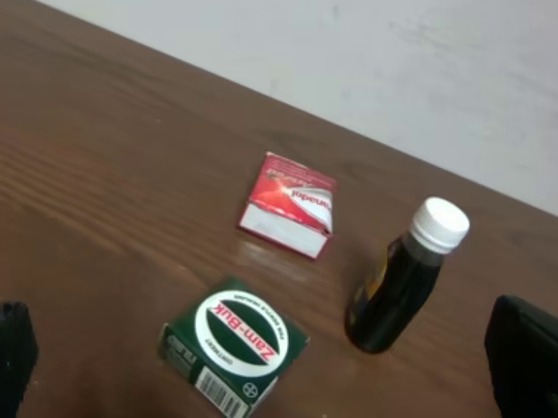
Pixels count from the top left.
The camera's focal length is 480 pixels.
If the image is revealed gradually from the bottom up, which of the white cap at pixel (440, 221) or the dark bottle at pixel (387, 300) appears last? the white cap
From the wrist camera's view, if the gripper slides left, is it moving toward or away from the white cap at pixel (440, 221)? away from
